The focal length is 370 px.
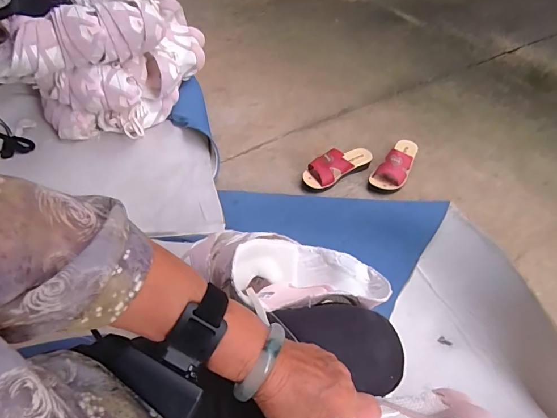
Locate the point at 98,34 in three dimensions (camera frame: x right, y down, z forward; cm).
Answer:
(-44.9, -43.4, 90.0)

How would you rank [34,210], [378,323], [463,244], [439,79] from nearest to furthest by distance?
[34,210] → [378,323] → [463,244] → [439,79]

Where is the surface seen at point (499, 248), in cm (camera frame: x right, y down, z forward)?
(47.3, 8.4, 83.8)

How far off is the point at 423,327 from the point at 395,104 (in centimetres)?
78.9

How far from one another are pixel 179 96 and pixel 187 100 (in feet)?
0.101

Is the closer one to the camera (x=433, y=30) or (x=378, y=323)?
(x=378, y=323)

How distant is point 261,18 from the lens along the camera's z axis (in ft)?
5.472

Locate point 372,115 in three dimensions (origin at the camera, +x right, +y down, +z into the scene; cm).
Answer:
(30.8, -30.7, 124.7)

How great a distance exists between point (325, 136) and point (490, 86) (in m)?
0.671

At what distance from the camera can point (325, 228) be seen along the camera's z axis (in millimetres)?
941

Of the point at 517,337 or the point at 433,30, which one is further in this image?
the point at 433,30

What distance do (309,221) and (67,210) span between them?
732mm

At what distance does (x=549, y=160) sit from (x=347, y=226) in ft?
2.285

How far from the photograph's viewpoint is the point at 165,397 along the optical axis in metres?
0.284

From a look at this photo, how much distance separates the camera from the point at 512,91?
135.5 centimetres

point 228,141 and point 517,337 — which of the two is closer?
point 517,337

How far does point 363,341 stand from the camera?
0.389 metres

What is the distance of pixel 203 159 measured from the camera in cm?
107.4

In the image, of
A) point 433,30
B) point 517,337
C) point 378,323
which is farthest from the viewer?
point 433,30

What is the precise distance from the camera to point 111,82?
986 millimetres

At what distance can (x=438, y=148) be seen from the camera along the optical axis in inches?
45.95

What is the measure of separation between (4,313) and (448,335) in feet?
2.613

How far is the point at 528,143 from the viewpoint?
1.185 meters
